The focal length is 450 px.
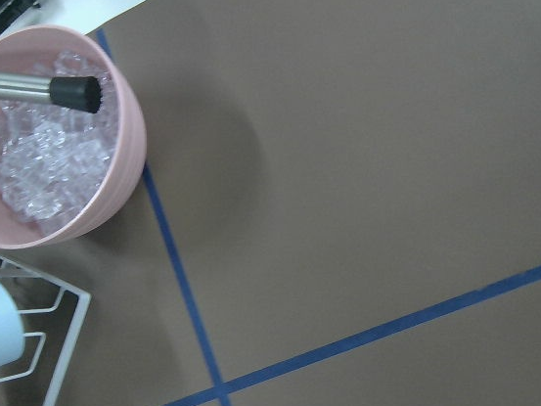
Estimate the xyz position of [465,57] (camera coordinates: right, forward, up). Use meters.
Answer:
(0.167, 0.389, 0.125)

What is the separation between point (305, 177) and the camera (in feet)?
1.35

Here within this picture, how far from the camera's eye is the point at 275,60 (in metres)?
0.44

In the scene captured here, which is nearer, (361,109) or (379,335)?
(379,335)

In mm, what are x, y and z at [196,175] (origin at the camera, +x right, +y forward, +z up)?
(-72, 441, 27)

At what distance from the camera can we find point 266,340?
39.8cm

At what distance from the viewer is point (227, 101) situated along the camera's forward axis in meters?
0.44

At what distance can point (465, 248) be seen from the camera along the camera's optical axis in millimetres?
367

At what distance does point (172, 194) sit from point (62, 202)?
0.10 metres

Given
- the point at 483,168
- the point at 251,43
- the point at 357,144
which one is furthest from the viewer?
the point at 251,43

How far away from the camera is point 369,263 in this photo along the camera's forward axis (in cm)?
38.5

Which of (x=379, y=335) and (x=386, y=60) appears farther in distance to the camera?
(x=386, y=60)

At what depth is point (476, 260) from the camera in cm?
36.3

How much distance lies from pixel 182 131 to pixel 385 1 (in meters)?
0.23

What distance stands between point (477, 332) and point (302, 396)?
151 millimetres

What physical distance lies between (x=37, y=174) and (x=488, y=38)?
0.42m

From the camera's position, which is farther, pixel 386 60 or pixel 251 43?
pixel 251 43

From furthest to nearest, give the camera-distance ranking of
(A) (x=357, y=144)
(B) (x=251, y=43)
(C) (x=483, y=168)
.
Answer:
(B) (x=251, y=43) → (A) (x=357, y=144) → (C) (x=483, y=168)

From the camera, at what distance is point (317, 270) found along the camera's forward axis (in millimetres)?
396

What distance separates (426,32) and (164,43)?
0.26m

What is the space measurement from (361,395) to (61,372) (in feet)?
0.95

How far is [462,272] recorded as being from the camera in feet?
1.20

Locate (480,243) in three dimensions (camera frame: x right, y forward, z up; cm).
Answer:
(16.8, 36.4, -3.2)
